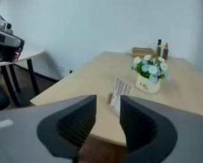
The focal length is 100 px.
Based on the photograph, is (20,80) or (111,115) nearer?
(111,115)

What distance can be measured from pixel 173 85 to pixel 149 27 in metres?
0.70

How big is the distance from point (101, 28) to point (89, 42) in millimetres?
282

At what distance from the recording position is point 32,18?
149.2 centimetres

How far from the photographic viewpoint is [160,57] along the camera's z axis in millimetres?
420

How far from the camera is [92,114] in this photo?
0.12 metres

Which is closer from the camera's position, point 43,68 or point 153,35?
point 153,35

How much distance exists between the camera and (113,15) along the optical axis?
0.95 meters

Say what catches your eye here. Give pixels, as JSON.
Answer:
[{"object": "card stand", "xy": [121, 93]}]

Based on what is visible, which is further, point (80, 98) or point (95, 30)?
point (95, 30)

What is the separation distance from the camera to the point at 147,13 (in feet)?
2.60

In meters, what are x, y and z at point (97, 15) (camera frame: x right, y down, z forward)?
(-0.068, -0.812, 1.018)

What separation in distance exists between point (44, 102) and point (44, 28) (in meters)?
1.66

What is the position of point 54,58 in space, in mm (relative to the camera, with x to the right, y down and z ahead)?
(-891, -387, 1711)

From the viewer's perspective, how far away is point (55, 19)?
1297 mm

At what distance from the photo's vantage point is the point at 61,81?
23.91 inches

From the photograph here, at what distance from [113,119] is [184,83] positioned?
507 millimetres

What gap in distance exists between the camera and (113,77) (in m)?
0.65
